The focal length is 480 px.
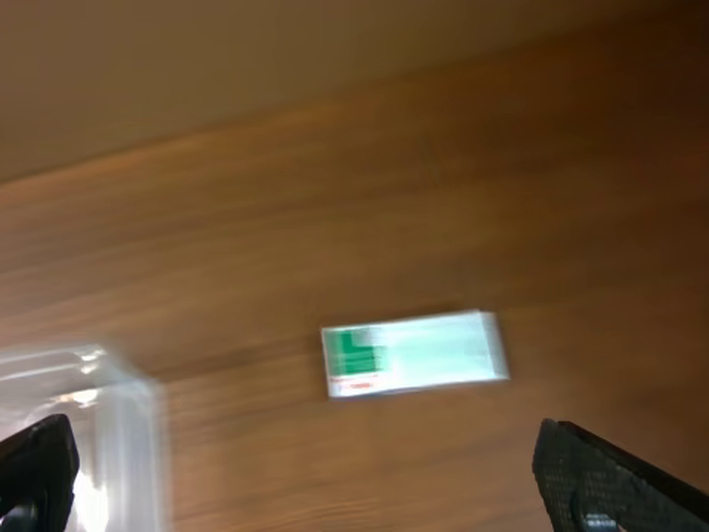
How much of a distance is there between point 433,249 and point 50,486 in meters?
0.35

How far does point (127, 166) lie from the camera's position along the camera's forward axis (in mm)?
437

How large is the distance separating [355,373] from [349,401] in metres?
0.03

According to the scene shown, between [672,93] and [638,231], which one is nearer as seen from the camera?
[638,231]

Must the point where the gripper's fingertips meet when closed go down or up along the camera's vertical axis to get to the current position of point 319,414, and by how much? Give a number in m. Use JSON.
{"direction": "down", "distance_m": 0.078}

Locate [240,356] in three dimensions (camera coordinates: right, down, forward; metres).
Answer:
(-0.091, 0.072, 0.376)

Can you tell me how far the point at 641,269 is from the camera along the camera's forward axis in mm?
406

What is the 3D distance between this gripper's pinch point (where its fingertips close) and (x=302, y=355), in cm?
28.6

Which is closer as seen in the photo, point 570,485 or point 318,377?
point 570,485

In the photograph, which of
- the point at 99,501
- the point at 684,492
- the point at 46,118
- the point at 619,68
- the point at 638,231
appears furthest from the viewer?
the point at 619,68

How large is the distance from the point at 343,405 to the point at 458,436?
0.09 m

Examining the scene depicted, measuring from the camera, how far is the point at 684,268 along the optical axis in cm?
40.7

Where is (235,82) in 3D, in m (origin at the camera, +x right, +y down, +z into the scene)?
(-0.106, -0.163, 0.416)

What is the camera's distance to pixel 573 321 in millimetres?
389

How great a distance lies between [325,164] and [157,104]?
15.9 centimetres

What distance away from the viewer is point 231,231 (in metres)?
0.41

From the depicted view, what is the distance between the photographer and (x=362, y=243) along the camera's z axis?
411 millimetres

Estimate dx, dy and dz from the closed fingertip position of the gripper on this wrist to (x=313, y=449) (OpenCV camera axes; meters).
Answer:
(-0.023, 0.101, 0.258)

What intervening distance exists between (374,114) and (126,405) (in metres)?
0.34

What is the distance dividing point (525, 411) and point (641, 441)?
3.24 inches

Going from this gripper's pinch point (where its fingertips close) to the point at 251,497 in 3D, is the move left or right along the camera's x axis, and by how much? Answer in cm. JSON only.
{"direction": "left", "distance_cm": 6.7}

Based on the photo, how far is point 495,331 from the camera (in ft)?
1.26

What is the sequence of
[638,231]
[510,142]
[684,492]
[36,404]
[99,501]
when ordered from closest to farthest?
[684,492] → [99,501] → [36,404] → [638,231] → [510,142]

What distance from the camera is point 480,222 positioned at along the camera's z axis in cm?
41.9

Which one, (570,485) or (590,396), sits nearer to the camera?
(570,485)

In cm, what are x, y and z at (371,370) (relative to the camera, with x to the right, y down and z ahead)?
(1.2, 7.5, 34.9)

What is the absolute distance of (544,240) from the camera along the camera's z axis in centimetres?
41.4
